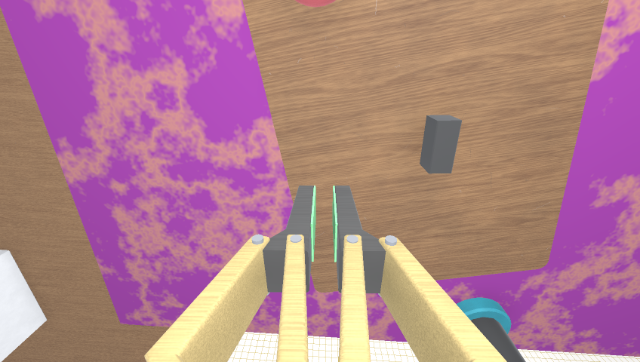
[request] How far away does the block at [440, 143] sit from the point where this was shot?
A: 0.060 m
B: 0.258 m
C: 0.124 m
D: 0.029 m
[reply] B
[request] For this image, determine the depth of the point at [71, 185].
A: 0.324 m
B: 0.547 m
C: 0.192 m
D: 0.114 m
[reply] A
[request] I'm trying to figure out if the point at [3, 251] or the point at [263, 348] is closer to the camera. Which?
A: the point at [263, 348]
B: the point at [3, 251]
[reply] A
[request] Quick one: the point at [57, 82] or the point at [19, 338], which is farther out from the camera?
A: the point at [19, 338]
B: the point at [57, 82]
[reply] A
